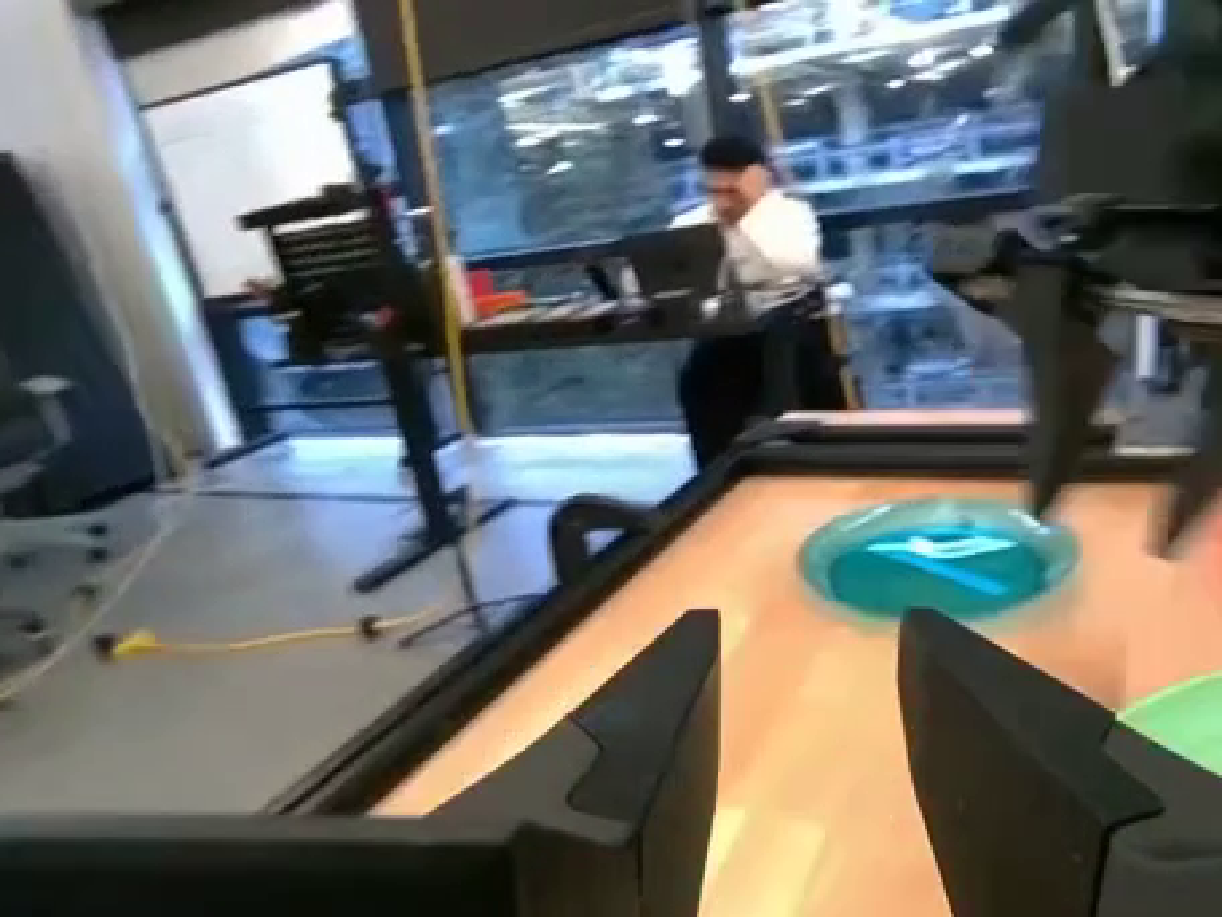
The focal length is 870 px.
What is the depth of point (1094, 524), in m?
0.534
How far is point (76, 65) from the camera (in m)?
3.807
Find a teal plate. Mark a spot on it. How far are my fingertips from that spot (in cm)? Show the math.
Where the fingertips would meet: at (806, 642), depth ≈ 11.0 cm
Teal plate: at (966, 559), depth ≈ 51.3 cm
Ahead = object depth - fingertip depth = 51.3 - 11.0 = 40.3 cm
Right of the fingertips ≈ 13.2 cm
Down from the fingertips ≈ 2.1 cm
Total distance = √(ahead² + right² + down²) = √(40.3² + 13.2² + 2.1²) = 42.5 cm
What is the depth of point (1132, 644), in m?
0.406
